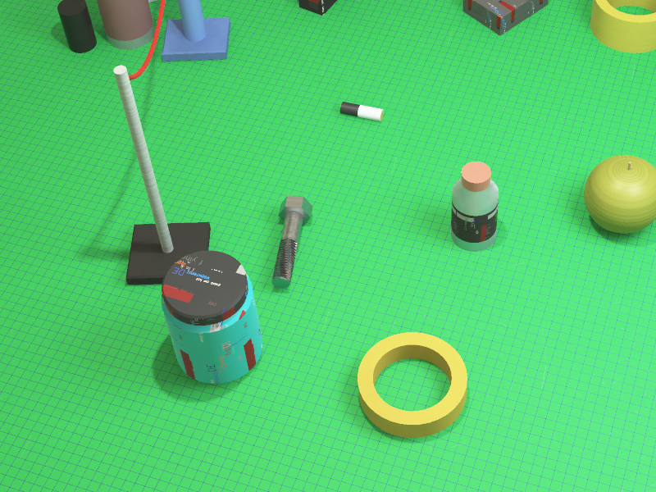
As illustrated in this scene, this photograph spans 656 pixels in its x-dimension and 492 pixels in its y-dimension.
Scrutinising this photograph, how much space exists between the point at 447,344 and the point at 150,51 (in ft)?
1.392

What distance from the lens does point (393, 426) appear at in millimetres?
1135

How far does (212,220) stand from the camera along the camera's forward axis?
1.333 metres

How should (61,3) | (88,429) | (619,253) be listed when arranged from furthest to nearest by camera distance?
(61,3) → (619,253) → (88,429)

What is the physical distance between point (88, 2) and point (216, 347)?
65.0 cm

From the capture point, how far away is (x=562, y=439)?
1131 millimetres

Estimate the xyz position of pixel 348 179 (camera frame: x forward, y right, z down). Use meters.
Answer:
(1.359, 0.023, -0.076)

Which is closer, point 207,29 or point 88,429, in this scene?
point 88,429

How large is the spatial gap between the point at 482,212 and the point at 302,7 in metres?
0.462

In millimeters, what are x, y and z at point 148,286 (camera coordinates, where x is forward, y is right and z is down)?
(1280, -192, 43)

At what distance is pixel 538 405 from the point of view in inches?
45.52

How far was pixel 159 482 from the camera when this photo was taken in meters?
1.130

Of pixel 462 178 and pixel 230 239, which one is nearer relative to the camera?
pixel 462 178

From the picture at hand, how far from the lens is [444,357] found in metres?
1.170

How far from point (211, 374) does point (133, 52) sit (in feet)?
1.720

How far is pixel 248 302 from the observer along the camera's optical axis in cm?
113.8

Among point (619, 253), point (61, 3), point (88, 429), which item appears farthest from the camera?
point (61, 3)

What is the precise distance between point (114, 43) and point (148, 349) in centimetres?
47.6

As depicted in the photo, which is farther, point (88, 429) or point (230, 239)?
point (230, 239)

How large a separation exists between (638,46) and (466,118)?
23.5cm

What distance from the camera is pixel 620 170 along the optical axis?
4.063 ft

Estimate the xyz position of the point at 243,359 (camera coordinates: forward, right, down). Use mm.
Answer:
(1176, -82, 111)

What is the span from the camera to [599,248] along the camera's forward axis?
1272 millimetres
